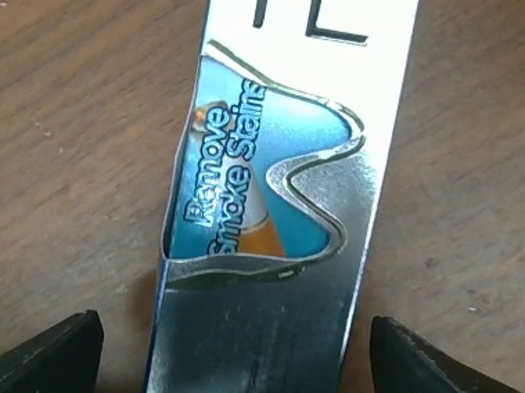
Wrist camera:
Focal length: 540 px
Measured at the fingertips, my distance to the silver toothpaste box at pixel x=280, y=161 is 5.0cm.
